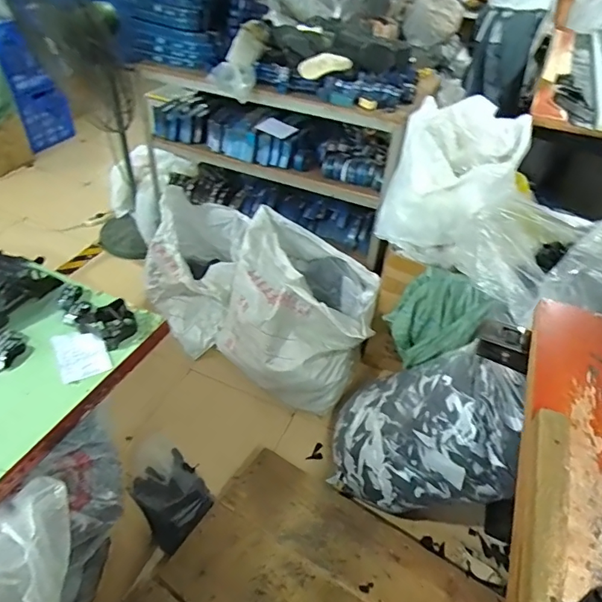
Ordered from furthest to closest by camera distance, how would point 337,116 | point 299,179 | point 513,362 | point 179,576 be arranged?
point 299,179
point 337,116
point 179,576
point 513,362

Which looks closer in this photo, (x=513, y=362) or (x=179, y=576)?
(x=513, y=362)

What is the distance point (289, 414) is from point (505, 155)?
47.82 inches

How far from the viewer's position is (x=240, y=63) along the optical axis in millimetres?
1714

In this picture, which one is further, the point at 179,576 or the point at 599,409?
the point at 179,576

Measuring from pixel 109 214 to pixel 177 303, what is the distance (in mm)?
942

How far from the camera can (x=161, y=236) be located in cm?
178.5

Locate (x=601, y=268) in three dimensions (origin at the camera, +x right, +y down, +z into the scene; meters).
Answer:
(0.636, -0.068, 0.992)

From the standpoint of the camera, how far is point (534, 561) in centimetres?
49.3

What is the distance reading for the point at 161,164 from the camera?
2.223m

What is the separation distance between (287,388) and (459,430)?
70.5 cm

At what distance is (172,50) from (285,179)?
0.696 m

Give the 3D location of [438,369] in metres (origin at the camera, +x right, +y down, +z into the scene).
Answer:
(0.423, 0.211, 1.426)

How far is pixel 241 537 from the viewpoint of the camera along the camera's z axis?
1.354 metres

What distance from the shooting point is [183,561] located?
1.284 meters

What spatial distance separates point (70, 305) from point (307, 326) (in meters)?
0.903

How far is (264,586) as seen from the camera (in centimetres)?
126.7

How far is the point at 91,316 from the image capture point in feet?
3.492

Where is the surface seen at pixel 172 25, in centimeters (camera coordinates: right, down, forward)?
(-49.3, -105.2, 180.0)

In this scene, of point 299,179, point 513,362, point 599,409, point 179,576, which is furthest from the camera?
point 299,179

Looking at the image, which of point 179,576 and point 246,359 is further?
point 246,359

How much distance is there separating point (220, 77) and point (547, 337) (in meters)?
1.459

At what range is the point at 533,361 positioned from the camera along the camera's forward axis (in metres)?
0.778
